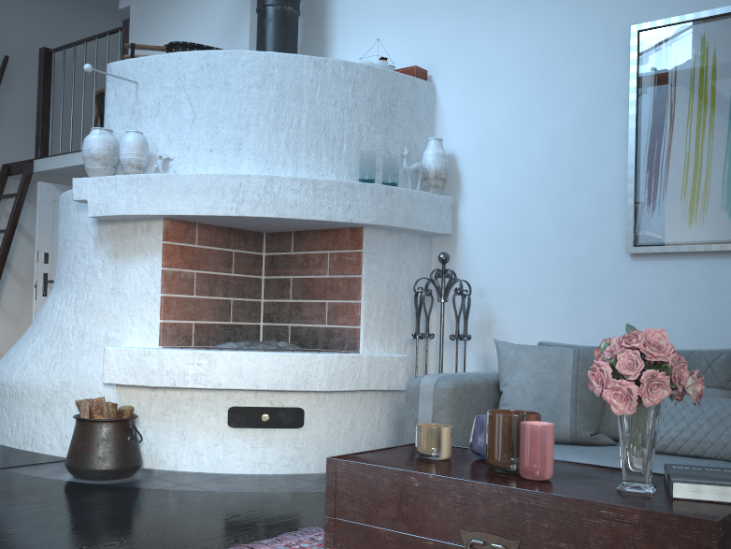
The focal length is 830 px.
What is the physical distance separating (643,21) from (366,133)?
158 cm

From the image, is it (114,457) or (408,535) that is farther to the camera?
(114,457)

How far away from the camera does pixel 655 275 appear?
4.22m

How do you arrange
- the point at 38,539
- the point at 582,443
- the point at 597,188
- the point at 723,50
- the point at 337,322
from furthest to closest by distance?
the point at 337,322 → the point at 597,188 → the point at 723,50 → the point at 582,443 → the point at 38,539

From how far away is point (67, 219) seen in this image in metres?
5.12

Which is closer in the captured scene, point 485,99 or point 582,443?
point 582,443

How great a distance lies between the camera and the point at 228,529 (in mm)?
3208

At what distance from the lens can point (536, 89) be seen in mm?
4710

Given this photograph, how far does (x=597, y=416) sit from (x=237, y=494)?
1689 mm

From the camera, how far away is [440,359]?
181 inches

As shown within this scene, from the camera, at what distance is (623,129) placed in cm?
438

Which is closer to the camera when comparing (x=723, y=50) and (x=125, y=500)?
(x=125, y=500)

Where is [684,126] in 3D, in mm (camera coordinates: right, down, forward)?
(1586, -732, 4151)

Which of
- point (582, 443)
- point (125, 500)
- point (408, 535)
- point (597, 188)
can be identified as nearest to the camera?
point (408, 535)

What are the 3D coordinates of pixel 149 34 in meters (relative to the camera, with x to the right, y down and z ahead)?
(-1.72, -1.91, 6.65)

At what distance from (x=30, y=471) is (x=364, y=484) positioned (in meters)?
2.98

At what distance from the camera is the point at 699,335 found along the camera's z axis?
160 inches

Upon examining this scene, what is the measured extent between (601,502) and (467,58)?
3.83m

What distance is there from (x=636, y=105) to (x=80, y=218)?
10.5ft

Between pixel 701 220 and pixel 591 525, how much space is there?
2845 mm

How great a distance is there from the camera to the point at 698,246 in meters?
4.07

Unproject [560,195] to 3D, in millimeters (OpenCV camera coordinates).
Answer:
(1071, -430, 4576)

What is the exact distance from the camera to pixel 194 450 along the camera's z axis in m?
4.45
